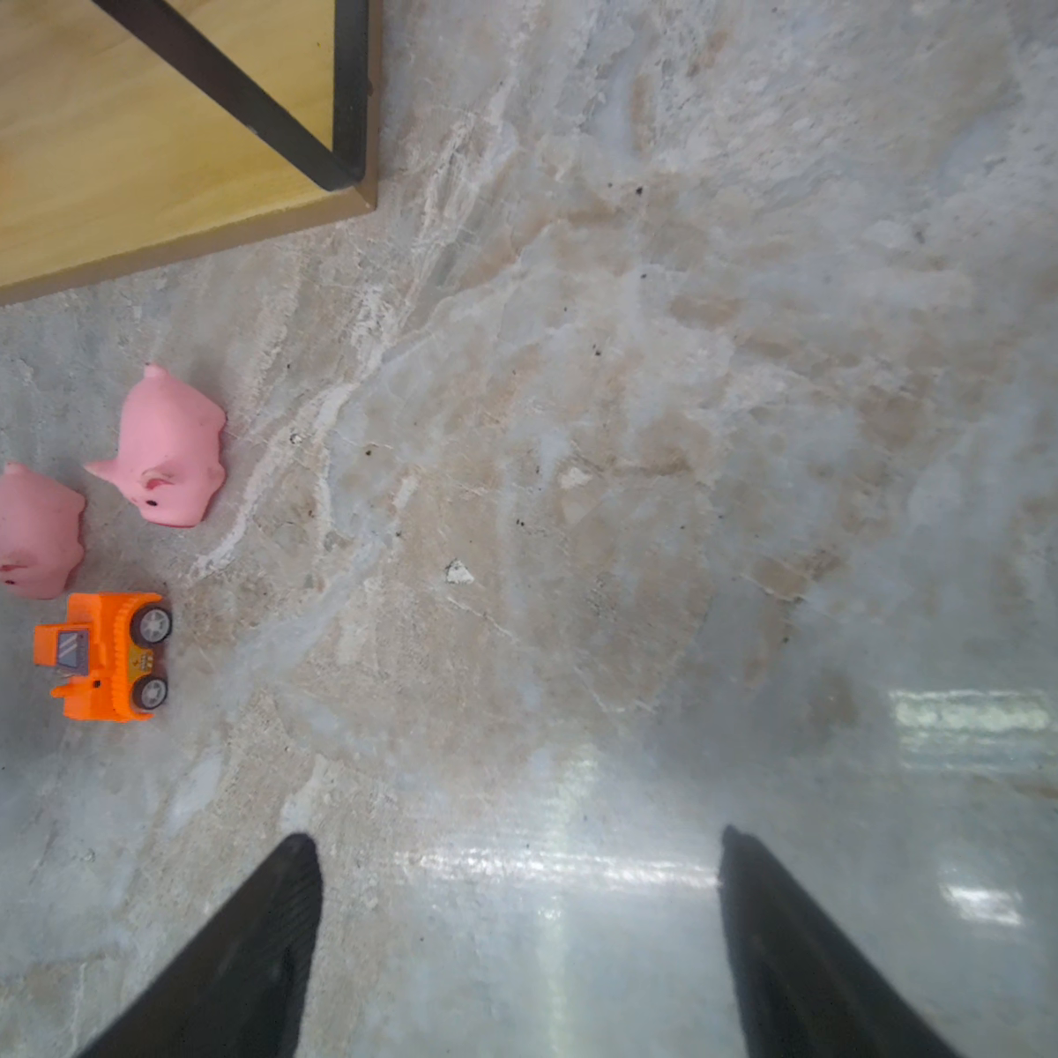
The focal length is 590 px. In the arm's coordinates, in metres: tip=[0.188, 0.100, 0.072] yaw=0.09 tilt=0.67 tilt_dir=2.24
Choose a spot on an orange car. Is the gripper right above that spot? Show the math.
Orange car: at (97, 648)
Where the gripper would land: (614, 756)
Error right in the picture ~ -0.176 m
Error up in the picture ~ 0.021 m
Picture right, in the arm's axes = (cos(yaw), sin(yaw)) = (cos(0.09), sin(0.09)) = (0.996, 0.090)
Picture up, in the arm's axes = (-sin(yaw), cos(yaw)) = (-0.090, 0.996)
Move = error right * picture right + error up * picture up = -0.176 * (0.996, 0.090) + 0.021 * (-0.090, 0.996) = (-0.177, 0.005) m
Goal = tip + move = (0.188, 0.100) + (-0.177, 0.005) = (0.011, 0.105) m
Distance to move = sqrt((-0.177)**2 + 0.005**2) = 0.177 m
Lined up (within 0.02 m)? 0.177 >= 0.02, so no
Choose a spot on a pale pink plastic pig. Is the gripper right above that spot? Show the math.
Pale pink plastic pig: at (167, 472)
Where the gripper would land: (614, 756)
Error right in the picture ~ -0.139 m
Error up in the picture ~ 0.075 m
Picture right, in the arm's axes = (cos(yaw), sin(yaw)) = (cos(0.09), sin(0.09)) = (0.996, 0.090)
Picture up, in the arm's axes = (-sin(yaw), cos(yaw)) = (-0.090, 0.996)
Move = error right * picture right + error up * picture up = -0.139 * (0.996, 0.090) + 0.075 * (-0.090, 0.996) = (-0.145, 0.062) m
Goal = tip + move = (0.188, 0.100) + (-0.145, 0.062) = (0.043, 0.162) m
Distance to move = sqrt((-0.145)**2 + 0.062**2) = 0.158 m
Lined up (within 0.02 m)? 0.158 >= 0.02, so no
